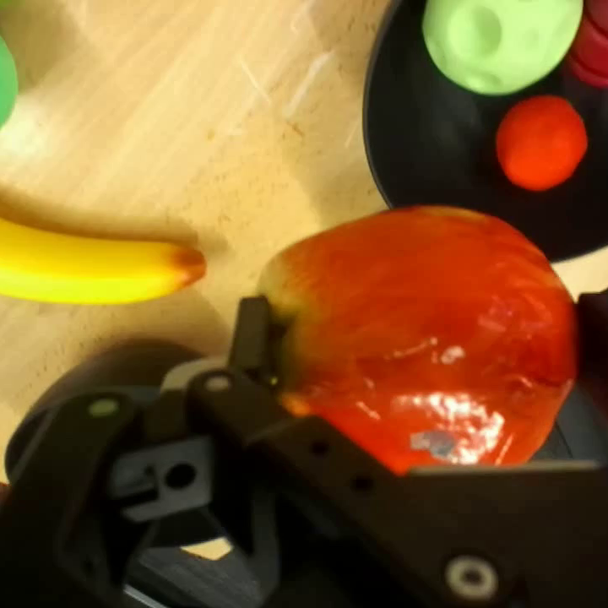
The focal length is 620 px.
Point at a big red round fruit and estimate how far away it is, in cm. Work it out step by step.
Position in the image: (446, 279)
Opposite edges: (293, 348), (576, 327)
Size in the image = √((576 - 293)² + (348 - 327)²) = 284 px
Real size ≈ 6.5 cm
Depth = focal length · real size / size in the image = 620 · 6.5 / 284 = 14.2 cm
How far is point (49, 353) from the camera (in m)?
0.411
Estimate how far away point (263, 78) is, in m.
0.309
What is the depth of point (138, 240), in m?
0.362
